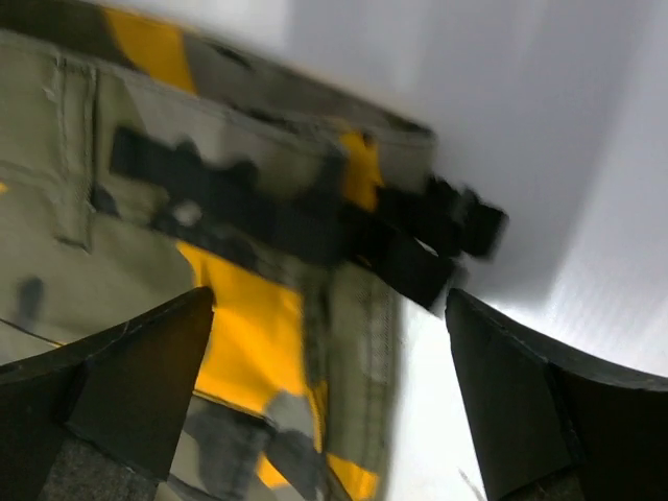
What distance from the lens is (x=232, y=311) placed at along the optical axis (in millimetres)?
141

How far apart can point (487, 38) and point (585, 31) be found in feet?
0.078

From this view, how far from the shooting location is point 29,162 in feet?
0.443

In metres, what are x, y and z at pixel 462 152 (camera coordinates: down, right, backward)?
(-0.029, 0.037, -0.125)

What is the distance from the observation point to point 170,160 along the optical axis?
4.88 inches

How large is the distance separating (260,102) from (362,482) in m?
0.172

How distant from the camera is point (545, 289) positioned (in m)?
0.138

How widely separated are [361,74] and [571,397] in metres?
0.100

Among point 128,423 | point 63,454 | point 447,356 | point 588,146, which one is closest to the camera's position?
point 63,454

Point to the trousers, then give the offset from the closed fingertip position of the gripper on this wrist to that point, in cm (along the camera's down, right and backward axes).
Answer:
(251,313), offset (0.4, -2.6, 0.9)

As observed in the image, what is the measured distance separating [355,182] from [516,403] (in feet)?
0.235

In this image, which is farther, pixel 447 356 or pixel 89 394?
pixel 447 356

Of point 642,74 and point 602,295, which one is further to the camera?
point 602,295

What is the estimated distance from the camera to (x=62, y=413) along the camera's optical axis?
0.070 metres

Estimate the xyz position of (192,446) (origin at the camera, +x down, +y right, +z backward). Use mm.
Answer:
(82, -62, -168)

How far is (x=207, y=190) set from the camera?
0.406 feet

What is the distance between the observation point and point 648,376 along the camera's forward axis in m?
0.072

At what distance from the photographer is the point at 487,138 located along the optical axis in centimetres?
12.1
